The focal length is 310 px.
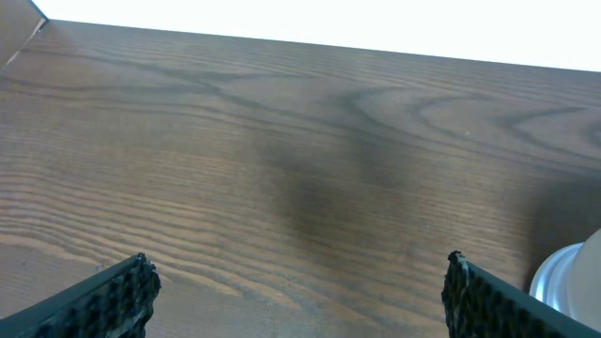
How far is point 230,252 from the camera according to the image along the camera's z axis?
1.027 feet

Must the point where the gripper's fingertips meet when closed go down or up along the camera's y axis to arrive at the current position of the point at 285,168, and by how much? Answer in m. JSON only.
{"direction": "up", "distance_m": 0.035}

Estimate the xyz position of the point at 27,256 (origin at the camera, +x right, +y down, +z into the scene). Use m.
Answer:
(-0.293, 0.093, 0.321)

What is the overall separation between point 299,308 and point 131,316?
0.223m

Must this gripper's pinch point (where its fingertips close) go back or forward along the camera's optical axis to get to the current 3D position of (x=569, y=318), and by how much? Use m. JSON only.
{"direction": "back", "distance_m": 0.034}

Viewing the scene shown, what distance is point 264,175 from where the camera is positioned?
0.351 meters

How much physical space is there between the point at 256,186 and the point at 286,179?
3.5 cm

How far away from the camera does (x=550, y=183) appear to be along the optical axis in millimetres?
328

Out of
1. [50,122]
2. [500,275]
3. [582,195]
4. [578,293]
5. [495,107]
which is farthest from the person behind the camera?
[50,122]

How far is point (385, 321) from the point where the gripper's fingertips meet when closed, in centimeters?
22.3

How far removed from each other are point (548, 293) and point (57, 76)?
0.648 meters

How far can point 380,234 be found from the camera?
313mm

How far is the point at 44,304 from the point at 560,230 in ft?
1.307

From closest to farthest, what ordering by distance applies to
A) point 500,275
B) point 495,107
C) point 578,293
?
point 578,293
point 500,275
point 495,107

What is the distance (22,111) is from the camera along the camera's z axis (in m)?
0.416

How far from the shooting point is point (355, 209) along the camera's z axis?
1.071ft

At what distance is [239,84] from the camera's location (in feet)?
1.364

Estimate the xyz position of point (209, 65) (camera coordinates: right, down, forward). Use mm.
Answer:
(-134, -150, 436)

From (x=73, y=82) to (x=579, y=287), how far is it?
0.605 meters

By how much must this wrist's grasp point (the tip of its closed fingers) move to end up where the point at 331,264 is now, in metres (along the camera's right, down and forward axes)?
(0.029, 0.060, 0.207)

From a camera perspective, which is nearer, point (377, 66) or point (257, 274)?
point (257, 274)

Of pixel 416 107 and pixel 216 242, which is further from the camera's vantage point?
pixel 416 107

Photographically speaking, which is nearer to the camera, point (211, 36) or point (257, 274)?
point (257, 274)

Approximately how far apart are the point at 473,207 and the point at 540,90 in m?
0.198

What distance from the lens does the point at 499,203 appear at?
0.321m

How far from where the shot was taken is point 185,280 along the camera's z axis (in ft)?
0.992

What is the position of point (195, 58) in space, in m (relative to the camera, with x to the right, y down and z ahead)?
(-0.157, -0.162, 0.444)
